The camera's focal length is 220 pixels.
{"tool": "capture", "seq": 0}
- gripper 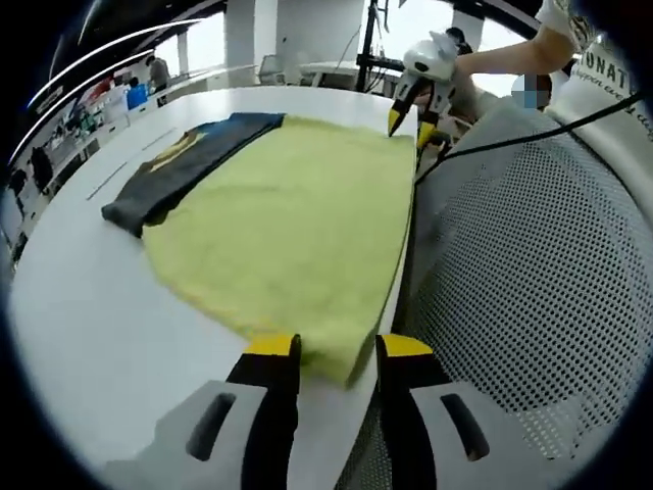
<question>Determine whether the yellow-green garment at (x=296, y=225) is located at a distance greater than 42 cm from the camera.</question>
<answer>No</answer>
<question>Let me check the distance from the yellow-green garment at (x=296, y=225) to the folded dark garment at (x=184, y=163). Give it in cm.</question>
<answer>22.6 cm</answer>
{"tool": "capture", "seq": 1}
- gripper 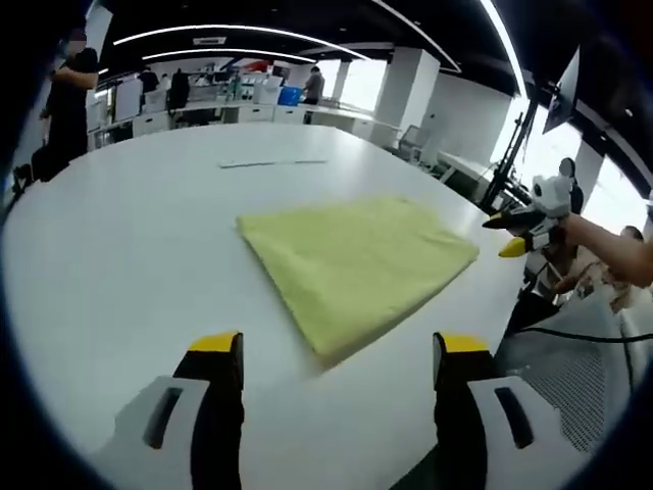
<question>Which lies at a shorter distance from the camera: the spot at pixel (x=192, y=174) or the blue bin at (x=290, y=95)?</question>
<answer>The spot at pixel (x=192, y=174)</answer>
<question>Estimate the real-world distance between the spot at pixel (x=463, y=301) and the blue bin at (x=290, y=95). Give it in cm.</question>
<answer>275.1 cm</answer>
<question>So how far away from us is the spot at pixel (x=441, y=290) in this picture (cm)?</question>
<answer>27.1 cm</answer>
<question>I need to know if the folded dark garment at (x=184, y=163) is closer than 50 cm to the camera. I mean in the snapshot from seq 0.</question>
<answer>Yes</answer>
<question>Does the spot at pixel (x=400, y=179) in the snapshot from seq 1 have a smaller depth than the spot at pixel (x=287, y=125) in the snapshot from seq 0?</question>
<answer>No</answer>
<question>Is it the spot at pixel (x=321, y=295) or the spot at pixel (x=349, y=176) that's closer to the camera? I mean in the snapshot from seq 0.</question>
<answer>The spot at pixel (x=321, y=295)</answer>
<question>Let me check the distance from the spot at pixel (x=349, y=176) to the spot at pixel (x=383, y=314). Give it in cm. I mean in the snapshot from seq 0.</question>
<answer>16.3 cm</answer>
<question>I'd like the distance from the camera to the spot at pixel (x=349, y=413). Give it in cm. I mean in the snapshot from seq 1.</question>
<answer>13.3 cm</answer>
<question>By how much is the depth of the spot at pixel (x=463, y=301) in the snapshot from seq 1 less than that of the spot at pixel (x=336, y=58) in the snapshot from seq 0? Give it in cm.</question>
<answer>307.9 cm</answer>
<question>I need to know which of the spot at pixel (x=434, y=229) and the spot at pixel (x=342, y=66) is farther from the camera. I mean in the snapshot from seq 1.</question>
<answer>The spot at pixel (x=342, y=66)</answer>
